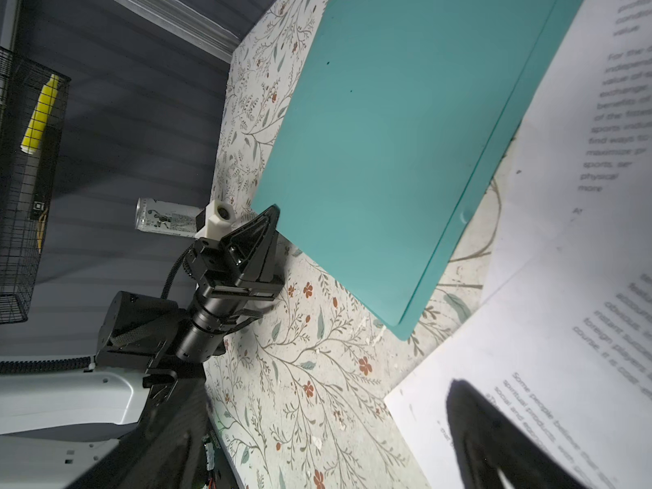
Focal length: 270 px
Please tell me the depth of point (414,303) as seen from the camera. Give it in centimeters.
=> ~20.1 cm
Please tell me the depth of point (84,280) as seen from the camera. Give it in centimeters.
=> ~58.1 cm
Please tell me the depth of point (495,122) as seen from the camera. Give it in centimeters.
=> ~16.9 cm
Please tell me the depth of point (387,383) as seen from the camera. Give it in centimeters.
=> ~21.3 cm
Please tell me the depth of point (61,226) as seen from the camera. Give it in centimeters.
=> ~54.7 cm
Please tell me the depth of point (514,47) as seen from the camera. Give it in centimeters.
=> ~16.5 cm
